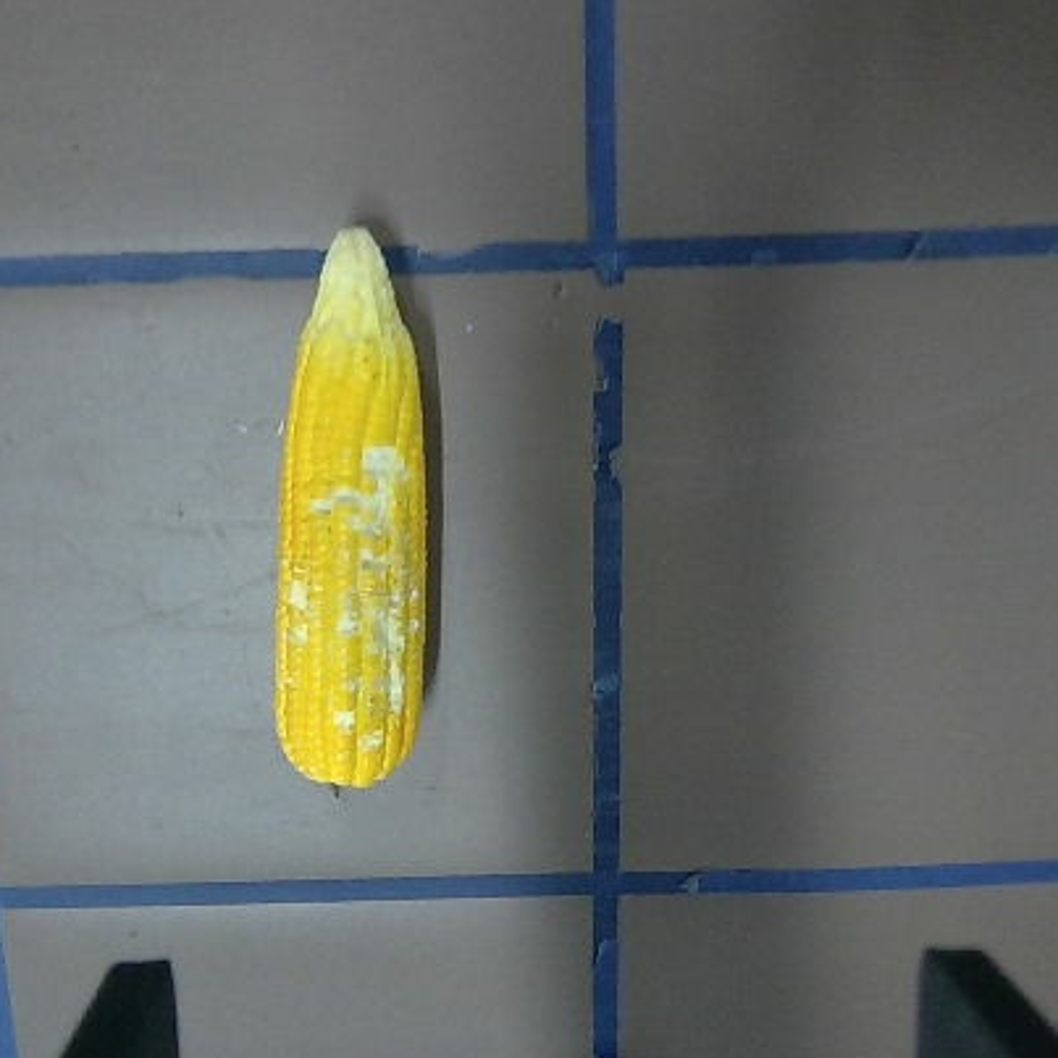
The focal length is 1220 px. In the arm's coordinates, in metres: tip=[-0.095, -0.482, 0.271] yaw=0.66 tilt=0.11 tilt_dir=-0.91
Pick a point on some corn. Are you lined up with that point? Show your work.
Corn: at (350, 515)
Going straight down, the gripper lands at: (481, 533)
Gap right in the image: about -0.042 m
Gap up in the image: about 0.017 m
Image right, in the arm's axes = (cos(yaw), sin(yaw)) = (cos(0.66), sin(0.66)) = (0.790, 0.613)
Image up, in the arm's axes = (-sin(yaw), cos(yaw)) = (-0.613, 0.790)
Move = gap right * image right + gap up * image up = -0.042 * (0.790, 0.613) + 0.017 * (-0.613, 0.790) = (-0.044, -0.012) m
Target = tip + move = (-0.095, -0.482) + (-0.044, -0.012) = (-0.139, -0.494) m
Length of the move = sqrt((-0.044)^2 + (-0.012)^2) = 0.046 m
Lined up (within 0.02 m)? 0.046 >= 0.02, so no
